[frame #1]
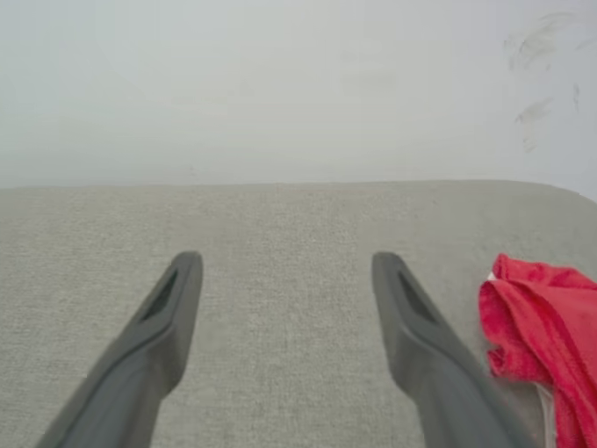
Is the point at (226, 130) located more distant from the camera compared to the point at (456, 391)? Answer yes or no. yes
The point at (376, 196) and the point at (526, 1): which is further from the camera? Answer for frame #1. point at (526, 1)
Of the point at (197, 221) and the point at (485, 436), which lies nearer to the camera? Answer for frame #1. point at (485, 436)
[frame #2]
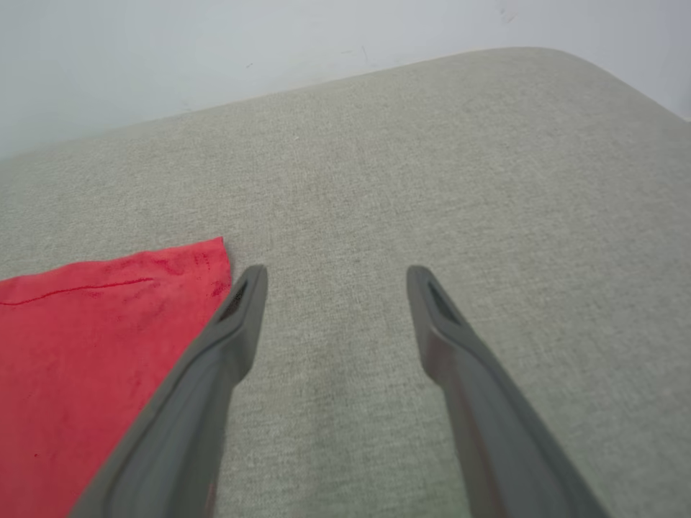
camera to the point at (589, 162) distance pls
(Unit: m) 0.221
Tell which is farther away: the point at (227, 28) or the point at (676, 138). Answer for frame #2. point at (227, 28)
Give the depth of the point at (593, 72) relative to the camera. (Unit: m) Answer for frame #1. 0.564
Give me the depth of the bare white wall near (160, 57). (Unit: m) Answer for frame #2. 0.462
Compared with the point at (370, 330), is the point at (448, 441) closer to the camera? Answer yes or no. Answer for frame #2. yes
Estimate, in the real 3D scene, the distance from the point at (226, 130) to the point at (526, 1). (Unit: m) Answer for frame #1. 0.400
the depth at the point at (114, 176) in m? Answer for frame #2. 0.280
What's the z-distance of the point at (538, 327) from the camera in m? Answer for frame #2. 0.157
